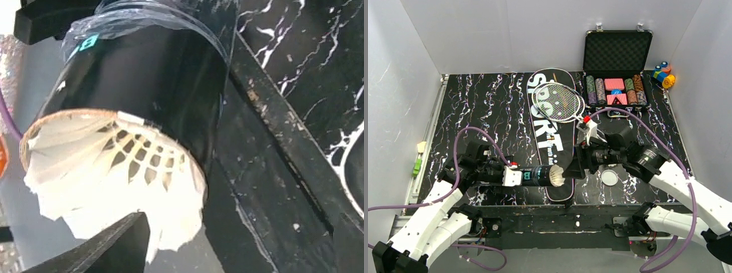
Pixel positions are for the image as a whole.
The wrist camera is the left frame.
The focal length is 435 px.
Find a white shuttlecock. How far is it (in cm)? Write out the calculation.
Location: (114, 172)
Opposite edges: (20, 147), (201, 209)
Apparent size = sqrt((201 - 20)^2 + (209 - 147)^2) = 191 px
Physical size ≈ 6.4 cm
Depth = focal length * physical size / apparent size = 435 * 6.4 / 191 = 14.6 cm
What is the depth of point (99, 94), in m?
0.14
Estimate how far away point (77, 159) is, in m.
0.15
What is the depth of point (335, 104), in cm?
36.4
